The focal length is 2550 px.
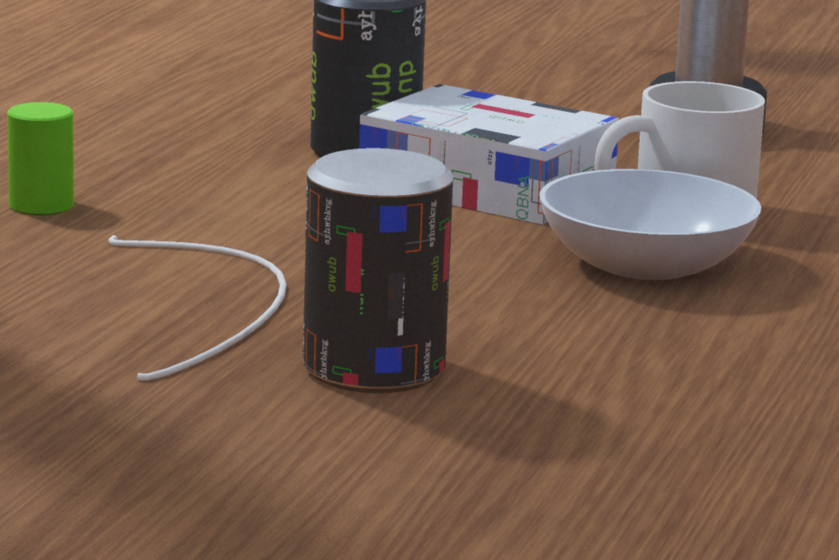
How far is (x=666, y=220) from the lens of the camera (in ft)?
5.069

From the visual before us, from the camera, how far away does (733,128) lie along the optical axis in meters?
1.552

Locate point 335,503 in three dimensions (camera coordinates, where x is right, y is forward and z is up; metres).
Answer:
(-0.038, 1.164, -0.102)

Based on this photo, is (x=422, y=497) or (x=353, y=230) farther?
(x=353, y=230)

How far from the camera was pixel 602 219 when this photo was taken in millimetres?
1542

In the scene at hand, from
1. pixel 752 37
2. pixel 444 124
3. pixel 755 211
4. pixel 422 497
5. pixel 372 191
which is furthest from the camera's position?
pixel 752 37

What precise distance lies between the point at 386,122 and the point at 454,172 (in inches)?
2.20

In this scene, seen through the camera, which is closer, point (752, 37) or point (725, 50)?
point (725, 50)

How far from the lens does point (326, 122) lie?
1.678 m

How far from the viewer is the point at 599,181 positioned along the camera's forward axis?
1548 millimetres

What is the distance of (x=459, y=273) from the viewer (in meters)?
1.480

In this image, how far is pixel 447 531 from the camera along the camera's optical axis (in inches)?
44.87

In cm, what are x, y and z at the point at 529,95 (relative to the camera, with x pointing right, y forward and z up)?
(8.0, 186.9, 13.5)

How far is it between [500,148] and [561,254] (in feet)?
0.300

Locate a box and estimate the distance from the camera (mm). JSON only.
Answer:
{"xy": [490, 144], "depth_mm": 1577}

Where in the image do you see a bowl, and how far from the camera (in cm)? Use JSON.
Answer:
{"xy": [651, 213], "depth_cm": 154.9}

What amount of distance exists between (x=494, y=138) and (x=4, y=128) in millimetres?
365

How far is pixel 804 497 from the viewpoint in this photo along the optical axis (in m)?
1.190

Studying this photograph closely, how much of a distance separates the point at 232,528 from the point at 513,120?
21.59 inches
